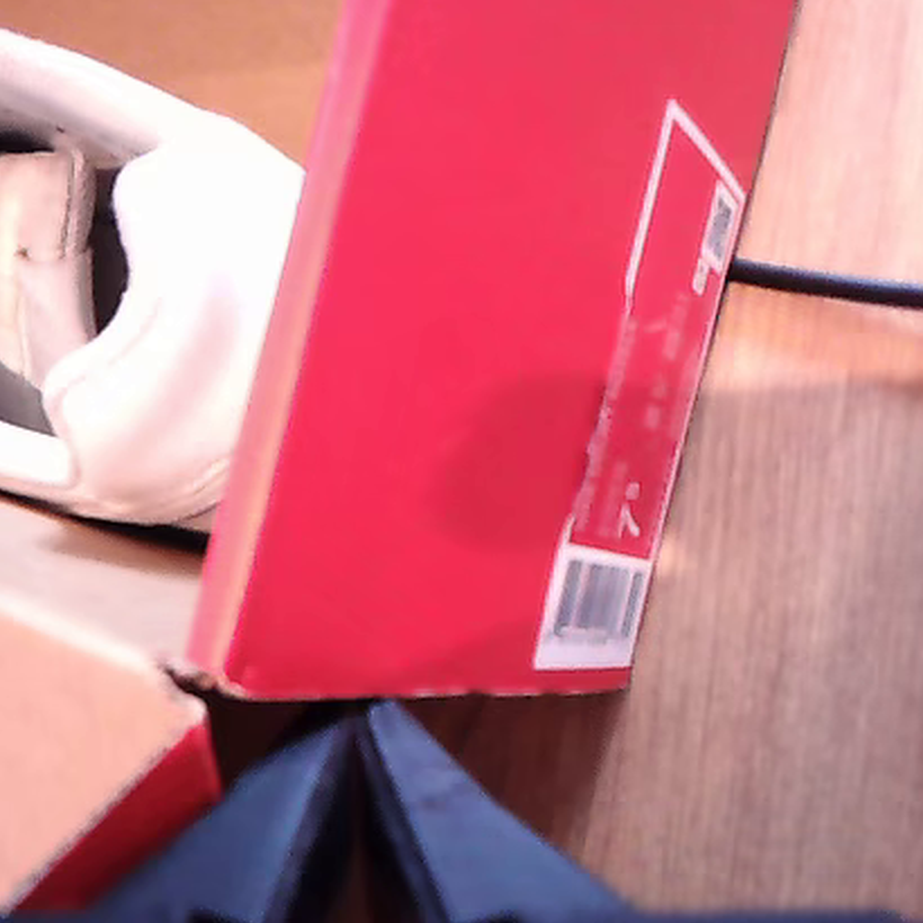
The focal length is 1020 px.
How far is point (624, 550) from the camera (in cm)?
17.1
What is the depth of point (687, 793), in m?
0.18
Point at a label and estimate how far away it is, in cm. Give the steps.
Pixel: (685, 239)
Edges: (578, 668), (708, 141)
Size in pixels = √((708 - 578)² + (668 - 141)²) = 543 px
Actual size ≈ 8.7 cm
Depth = focal length · actual size / size in pixels = 1020 · 8.7 / 543 = 16.3 cm
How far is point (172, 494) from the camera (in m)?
0.15
